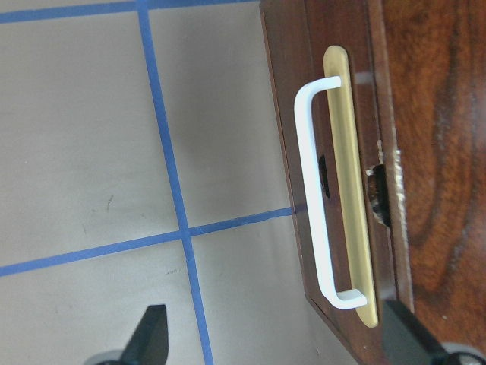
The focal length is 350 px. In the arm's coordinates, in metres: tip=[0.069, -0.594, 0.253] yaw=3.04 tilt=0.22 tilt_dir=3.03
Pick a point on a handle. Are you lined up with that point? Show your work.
Handle: at (348, 299)
Where the gripper would land: (210, 211)
Offset right in the image: about 0.079 m
Offset up in the image: about -0.040 m
Image right, in the arm's axes = (cos(yaw), sin(yaw)) = (cos(3.04), sin(3.04)) = (-0.995, 0.101)
Image up, in the arm's axes = (-sin(yaw), cos(yaw)) = (-0.101, -0.995)
Move = offset right * image right + offset up * image up = 0.079 * (-0.995, 0.101) + (-0.040) * (-0.101, -0.995) = (-0.075, 0.048) m
Target = tip + move = (0.069, -0.594) + (-0.075, 0.048) = (-0.006, -0.546) m
Distance to move = sqrt((-0.075)^2 + 0.048^2) = 0.089 m
Lined up (within 0.02 m)? 0.089 >= 0.02, so no
